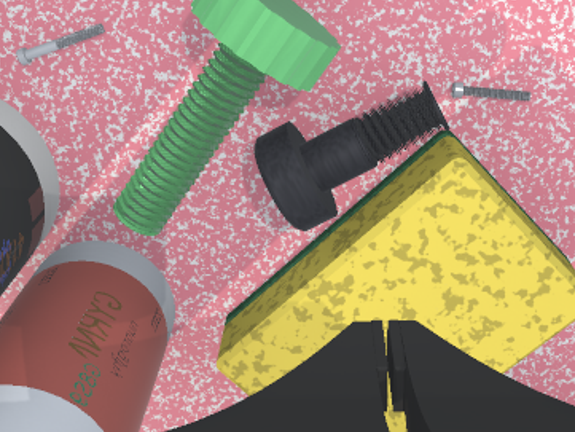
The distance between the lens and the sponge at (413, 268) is twenty-three centimetres.
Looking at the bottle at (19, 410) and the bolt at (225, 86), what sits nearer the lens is the bottle.
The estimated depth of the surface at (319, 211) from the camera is twenty-two centimetres.
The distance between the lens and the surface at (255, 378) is twenty-four centimetres.
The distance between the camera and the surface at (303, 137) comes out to twenty-four centimetres.
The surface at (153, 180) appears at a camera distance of twenty-two centimetres.
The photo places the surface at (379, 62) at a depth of twenty-three centimetres.
